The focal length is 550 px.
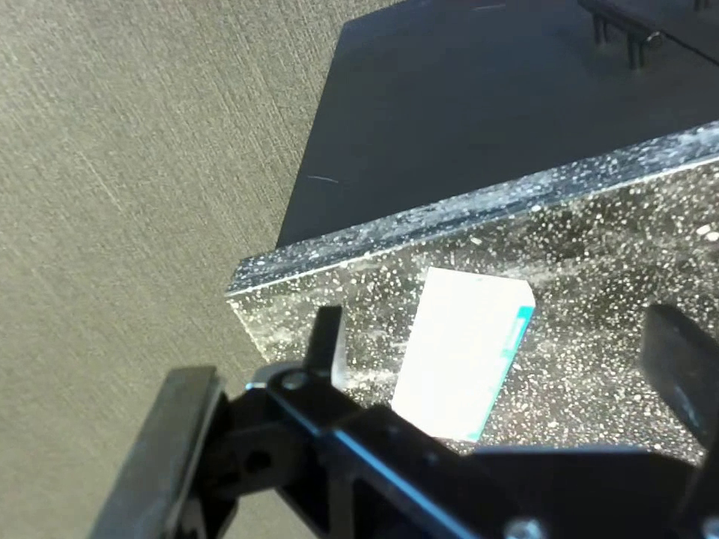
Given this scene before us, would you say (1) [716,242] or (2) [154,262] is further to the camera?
(2) [154,262]

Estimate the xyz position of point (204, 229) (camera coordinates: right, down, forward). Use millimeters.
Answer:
(-347, -91, 1270)

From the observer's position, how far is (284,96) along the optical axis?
3.574 ft

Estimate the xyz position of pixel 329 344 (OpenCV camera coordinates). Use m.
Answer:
(-0.007, 0.018, 0.132)

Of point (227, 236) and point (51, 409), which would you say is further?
point (51, 409)

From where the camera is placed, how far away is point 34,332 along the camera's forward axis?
148.7 centimetres

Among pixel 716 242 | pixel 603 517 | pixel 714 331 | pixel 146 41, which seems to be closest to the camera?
pixel 603 517

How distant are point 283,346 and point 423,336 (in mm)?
84

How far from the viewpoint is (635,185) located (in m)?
0.258

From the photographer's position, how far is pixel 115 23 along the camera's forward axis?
41.27 inches

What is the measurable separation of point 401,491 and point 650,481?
42 millimetres

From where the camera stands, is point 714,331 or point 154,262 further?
point 154,262

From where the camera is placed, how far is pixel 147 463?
9.2 centimetres

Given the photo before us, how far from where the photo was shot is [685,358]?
0.436ft

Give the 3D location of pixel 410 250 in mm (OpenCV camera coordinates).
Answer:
(27, -10, 288)

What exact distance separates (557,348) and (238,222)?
1022mm

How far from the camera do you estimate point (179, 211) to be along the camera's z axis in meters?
1.252

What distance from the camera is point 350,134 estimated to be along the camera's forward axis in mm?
484

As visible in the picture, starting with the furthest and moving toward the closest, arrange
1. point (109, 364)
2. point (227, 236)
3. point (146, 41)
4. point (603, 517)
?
point (109, 364), point (227, 236), point (146, 41), point (603, 517)

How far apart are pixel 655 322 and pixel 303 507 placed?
0.106 metres

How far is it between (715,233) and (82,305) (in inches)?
57.16

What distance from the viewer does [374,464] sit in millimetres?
84

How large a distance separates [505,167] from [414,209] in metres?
0.072
